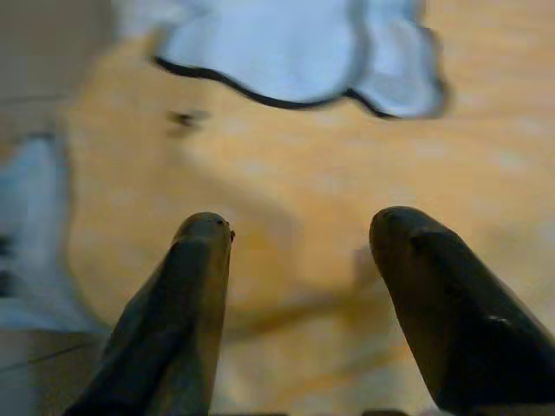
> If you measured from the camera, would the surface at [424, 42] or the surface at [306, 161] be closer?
the surface at [306, 161]
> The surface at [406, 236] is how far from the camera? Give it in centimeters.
approximately 7.9 centimeters
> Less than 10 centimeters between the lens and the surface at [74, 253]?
no
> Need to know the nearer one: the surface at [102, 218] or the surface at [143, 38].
the surface at [102, 218]
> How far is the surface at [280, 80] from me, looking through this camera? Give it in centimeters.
approximately 17.7 centimeters
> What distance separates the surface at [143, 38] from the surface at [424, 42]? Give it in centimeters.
approximately 15.4 centimeters
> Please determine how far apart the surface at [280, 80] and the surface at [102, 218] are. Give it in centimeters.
approximately 10.9 centimeters
